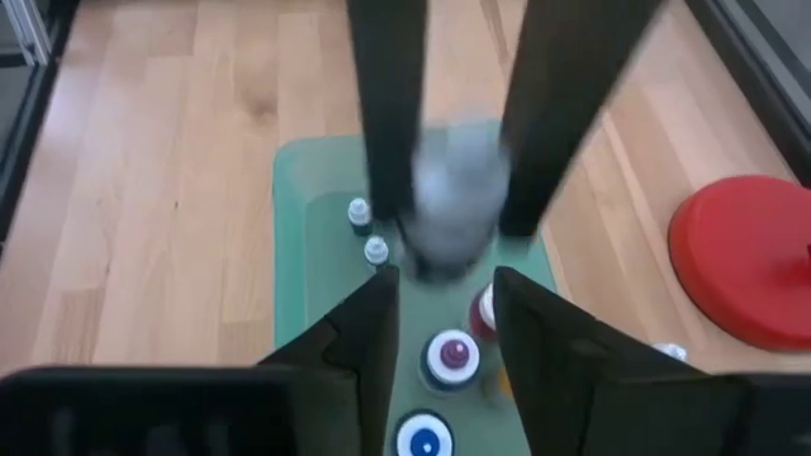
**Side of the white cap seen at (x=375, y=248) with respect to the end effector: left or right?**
left

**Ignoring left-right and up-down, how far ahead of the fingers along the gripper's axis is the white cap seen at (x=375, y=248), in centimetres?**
18.9

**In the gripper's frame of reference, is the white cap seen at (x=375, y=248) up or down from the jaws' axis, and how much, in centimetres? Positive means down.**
6.7

